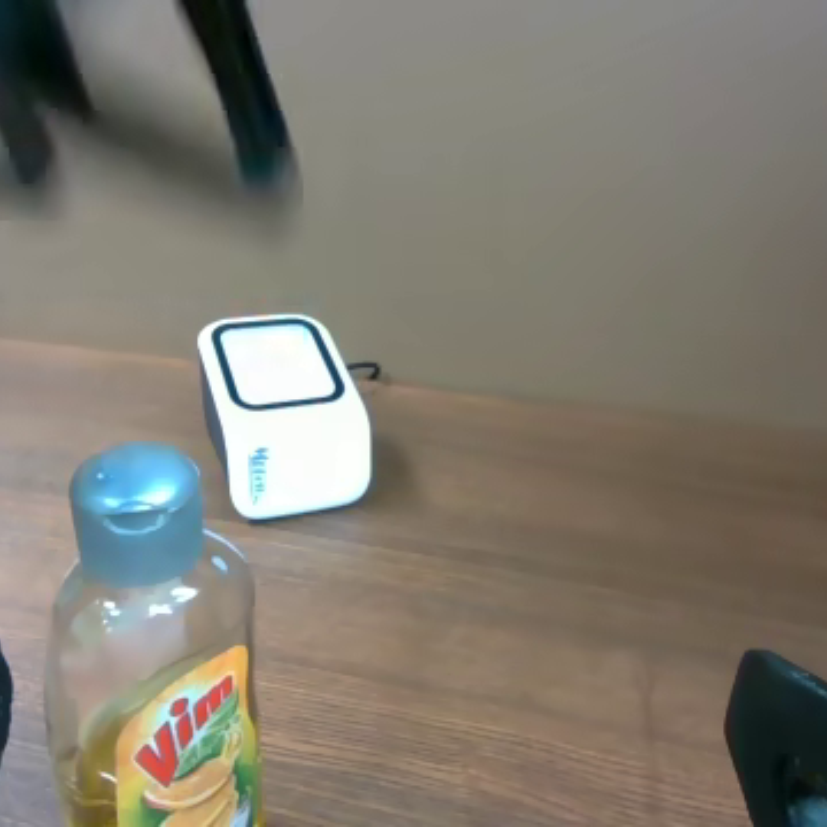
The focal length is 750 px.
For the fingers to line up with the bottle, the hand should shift 2.2 inches left.
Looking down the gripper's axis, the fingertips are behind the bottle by 2.8 inches.
